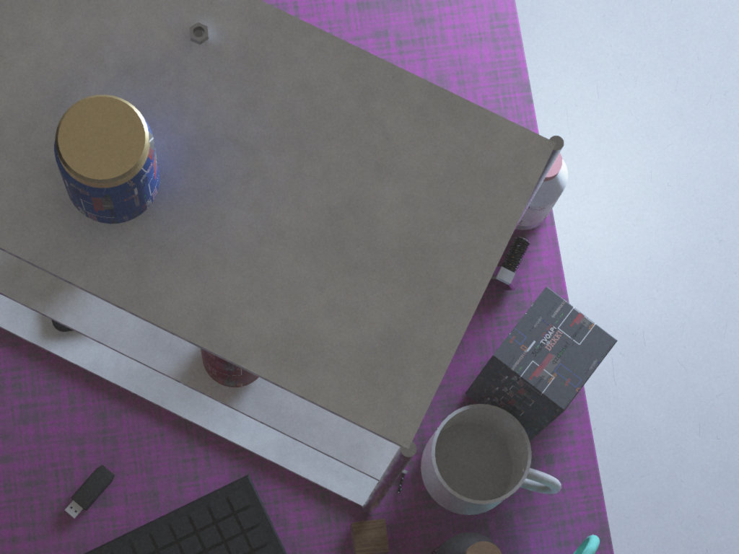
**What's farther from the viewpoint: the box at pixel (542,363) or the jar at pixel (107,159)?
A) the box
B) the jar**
A)

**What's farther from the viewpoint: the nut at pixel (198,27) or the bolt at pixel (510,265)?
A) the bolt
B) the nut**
A)

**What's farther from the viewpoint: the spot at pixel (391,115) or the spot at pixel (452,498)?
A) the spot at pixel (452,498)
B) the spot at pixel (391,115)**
A)

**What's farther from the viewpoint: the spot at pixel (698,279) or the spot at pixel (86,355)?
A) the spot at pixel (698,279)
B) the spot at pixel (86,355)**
A)

